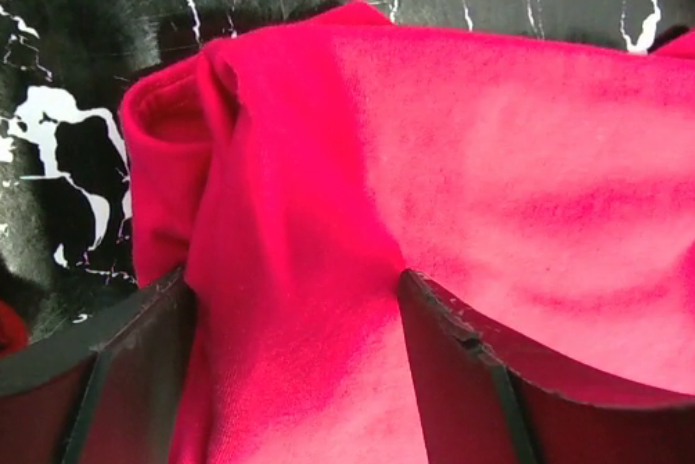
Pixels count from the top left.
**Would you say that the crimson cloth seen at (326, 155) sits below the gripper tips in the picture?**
No.

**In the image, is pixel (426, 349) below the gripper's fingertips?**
Yes.

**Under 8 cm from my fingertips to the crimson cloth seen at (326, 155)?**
Yes.

